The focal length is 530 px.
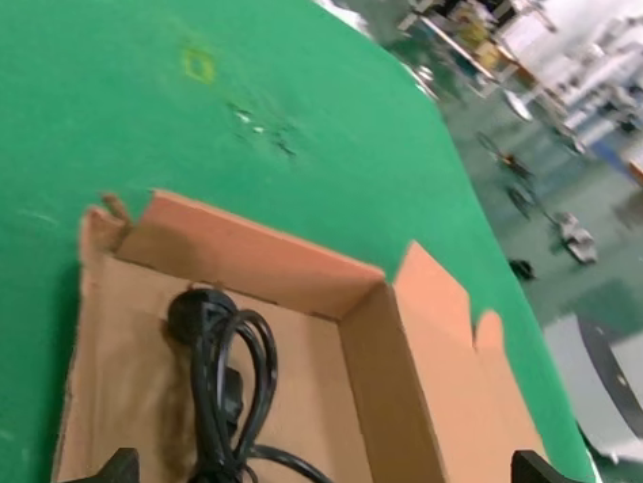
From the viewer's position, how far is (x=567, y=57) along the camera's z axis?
5299 mm

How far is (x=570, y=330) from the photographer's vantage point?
214.2cm

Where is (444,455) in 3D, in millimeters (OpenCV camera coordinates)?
(70, 122, 308)

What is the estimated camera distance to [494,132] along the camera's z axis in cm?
417.8

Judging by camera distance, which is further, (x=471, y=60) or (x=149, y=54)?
(x=471, y=60)

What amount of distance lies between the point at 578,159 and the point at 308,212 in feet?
18.81

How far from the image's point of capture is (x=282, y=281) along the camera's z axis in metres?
0.34

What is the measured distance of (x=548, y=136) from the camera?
528.1cm

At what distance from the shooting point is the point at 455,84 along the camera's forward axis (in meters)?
4.27

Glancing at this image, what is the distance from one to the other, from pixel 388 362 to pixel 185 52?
315 millimetres

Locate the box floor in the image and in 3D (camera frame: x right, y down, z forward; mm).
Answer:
[126, 362], at (-98, 61, 261)

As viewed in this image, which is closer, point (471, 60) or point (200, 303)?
point (200, 303)

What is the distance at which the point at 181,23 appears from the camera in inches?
18.92

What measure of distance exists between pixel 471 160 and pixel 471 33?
1449 millimetres

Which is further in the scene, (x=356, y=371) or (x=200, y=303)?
(x=356, y=371)

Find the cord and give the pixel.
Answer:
[212,390]

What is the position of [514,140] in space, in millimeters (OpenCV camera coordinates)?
(1559, -819, 4411)

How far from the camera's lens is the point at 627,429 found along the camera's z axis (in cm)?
191.7

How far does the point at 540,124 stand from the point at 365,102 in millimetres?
5213
